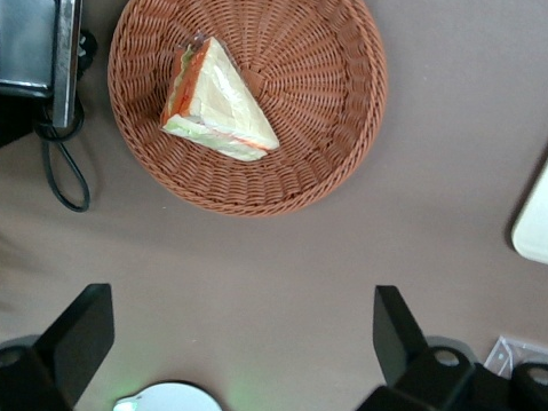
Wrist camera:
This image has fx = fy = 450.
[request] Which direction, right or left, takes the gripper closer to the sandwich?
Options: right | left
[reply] left
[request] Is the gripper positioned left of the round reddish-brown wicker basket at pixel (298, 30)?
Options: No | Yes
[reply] Yes
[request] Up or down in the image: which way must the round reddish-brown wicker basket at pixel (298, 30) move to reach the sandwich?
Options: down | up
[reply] down
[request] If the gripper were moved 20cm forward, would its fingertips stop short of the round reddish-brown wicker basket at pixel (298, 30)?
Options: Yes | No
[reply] Yes
